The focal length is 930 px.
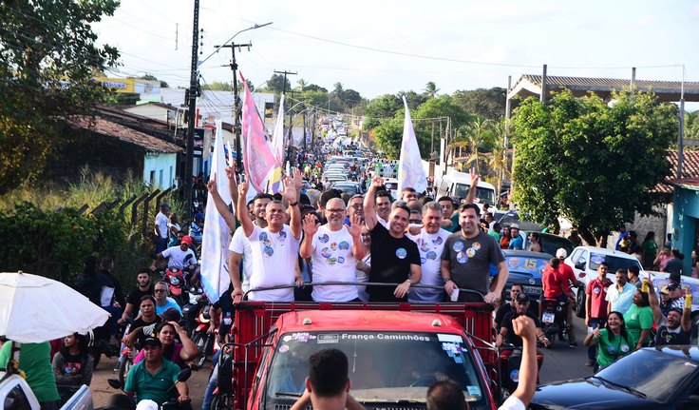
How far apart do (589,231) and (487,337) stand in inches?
857

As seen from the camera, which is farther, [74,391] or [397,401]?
[74,391]

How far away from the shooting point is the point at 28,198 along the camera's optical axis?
21.8 m

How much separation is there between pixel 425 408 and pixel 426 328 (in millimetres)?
771

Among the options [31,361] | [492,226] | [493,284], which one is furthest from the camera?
[492,226]

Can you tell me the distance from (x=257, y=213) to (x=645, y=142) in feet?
65.0

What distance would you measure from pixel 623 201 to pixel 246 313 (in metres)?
21.7

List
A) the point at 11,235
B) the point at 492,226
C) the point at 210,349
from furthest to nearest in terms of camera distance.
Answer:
1. the point at 492,226
2. the point at 11,235
3. the point at 210,349

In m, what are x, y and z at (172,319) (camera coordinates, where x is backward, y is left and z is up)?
(-10.68, 2.03, -1.31)

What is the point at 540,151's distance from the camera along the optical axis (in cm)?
2775

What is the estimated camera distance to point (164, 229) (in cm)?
2222

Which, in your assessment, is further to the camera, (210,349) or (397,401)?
(210,349)

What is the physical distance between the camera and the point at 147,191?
922 inches

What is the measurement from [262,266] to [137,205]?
13.4 meters

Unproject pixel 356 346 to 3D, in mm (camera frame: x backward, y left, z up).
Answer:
(-6289, -48, -955)

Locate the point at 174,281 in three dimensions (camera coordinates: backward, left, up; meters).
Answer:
(-14.21, 2.67, -1.16)

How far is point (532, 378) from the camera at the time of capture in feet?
15.3

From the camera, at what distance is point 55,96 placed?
24.2 meters

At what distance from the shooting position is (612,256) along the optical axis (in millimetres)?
20469

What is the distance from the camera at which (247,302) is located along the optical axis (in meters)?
7.72

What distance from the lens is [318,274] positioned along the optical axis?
8.62 meters

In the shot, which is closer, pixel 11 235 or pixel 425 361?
pixel 425 361

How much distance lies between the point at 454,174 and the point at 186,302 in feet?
93.8
